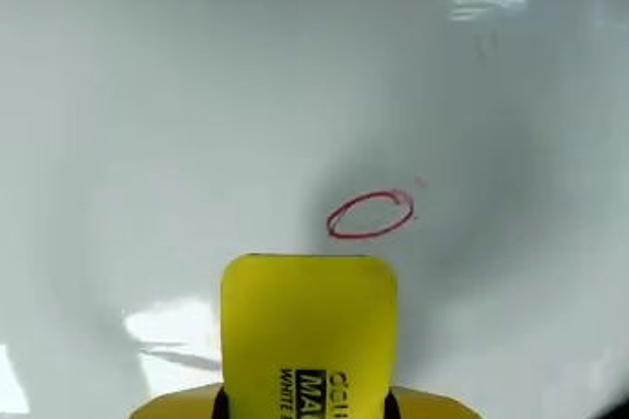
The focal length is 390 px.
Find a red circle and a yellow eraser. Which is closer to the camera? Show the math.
Red circle: pixel (396, 197), depth ~ 17.9 cm
Yellow eraser: pixel (307, 321), depth ~ 9.3 cm
Depths: 9.3 < 17.9
Closer: yellow eraser
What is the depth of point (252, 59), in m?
0.179
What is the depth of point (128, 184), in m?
0.183
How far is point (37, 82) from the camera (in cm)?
18.3
